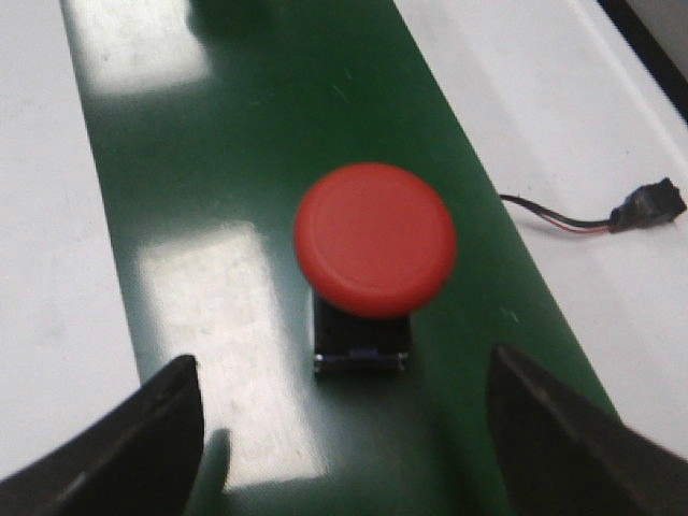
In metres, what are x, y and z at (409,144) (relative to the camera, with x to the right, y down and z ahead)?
(0.029, -0.043, 0.223)

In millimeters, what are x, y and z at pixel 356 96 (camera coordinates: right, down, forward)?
(7, -65, 232)

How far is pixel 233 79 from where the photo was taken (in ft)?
0.762

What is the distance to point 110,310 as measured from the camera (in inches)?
10.12

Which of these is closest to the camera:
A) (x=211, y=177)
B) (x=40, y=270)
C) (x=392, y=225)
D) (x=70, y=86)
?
(x=392, y=225)

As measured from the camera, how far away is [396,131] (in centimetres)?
22.5

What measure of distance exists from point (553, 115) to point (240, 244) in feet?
0.734

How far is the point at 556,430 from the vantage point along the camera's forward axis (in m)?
0.084

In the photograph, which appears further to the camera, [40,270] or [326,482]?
[40,270]

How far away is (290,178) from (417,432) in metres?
0.106

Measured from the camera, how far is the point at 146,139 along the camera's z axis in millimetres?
216

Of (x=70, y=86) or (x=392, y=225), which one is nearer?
(x=392, y=225)

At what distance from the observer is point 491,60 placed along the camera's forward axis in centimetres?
34.0

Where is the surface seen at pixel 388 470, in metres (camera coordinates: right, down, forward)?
(0.015, 0.071, 0.168)

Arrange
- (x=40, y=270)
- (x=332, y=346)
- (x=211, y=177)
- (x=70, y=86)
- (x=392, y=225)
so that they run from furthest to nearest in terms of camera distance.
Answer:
(x=70, y=86) > (x=40, y=270) > (x=211, y=177) > (x=332, y=346) > (x=392, y=225)

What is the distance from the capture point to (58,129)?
29.8 centimetres

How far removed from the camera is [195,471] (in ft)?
0.358

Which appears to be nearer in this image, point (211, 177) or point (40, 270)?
point (211, 177)

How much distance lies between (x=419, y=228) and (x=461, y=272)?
83 mm

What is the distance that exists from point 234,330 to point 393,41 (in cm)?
15.2

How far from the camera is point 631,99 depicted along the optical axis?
335 millimetres

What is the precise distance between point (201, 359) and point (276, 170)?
0.080 m
